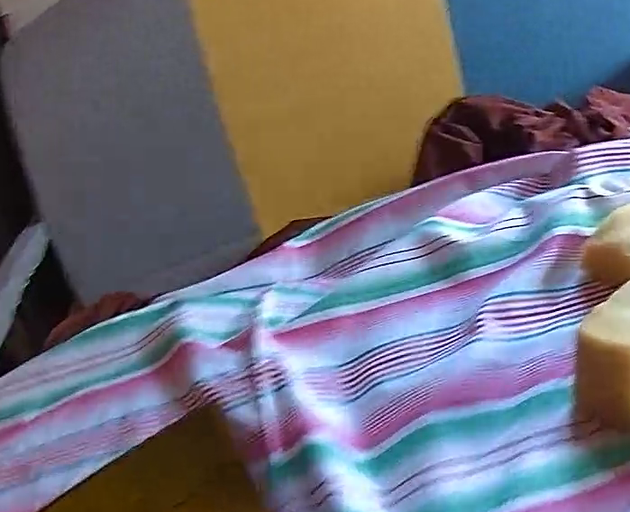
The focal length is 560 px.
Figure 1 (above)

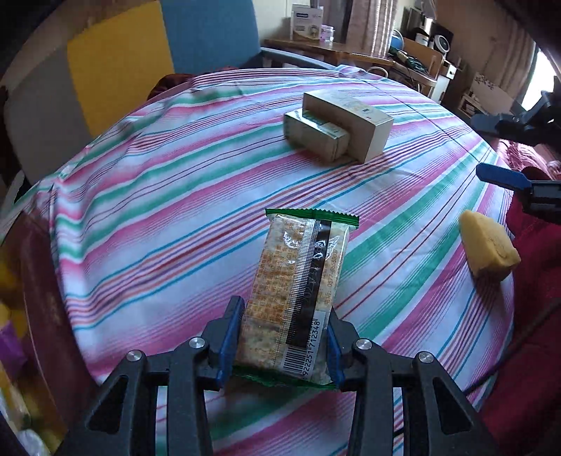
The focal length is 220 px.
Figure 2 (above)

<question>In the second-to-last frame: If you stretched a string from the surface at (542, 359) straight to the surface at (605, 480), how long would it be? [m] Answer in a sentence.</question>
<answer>The distance is about 0.089 meters.</answer>
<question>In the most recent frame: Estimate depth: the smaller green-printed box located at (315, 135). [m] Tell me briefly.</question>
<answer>0.197 meters or so.</answer>
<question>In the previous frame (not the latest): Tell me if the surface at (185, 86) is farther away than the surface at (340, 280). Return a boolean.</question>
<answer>true</answer>
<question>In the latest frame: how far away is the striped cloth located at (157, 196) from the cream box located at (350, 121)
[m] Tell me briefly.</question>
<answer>Around 0.204 meters.</answer>
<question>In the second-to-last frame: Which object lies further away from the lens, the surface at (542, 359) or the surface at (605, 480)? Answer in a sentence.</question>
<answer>The surface at (542, 359), it's more distant.</answer>
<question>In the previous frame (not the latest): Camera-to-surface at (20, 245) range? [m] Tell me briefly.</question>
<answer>Roughly 0.896 meters from the viewpoint.</answer>
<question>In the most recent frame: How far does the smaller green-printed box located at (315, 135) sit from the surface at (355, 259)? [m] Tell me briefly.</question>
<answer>0.132 meters</answer>
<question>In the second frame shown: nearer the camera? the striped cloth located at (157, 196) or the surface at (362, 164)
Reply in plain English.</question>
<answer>The striped cloth located at (157, 196), by the look of it.</answer>
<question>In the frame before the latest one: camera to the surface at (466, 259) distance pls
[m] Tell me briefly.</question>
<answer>About 0.372 meters from the camera.</answer>
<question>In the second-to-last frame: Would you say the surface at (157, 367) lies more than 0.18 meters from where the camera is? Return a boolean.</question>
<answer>true</answer>
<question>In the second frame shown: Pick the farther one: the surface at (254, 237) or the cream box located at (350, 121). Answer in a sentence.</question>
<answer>I'd go with the cream box located at (350, 121).</answer>
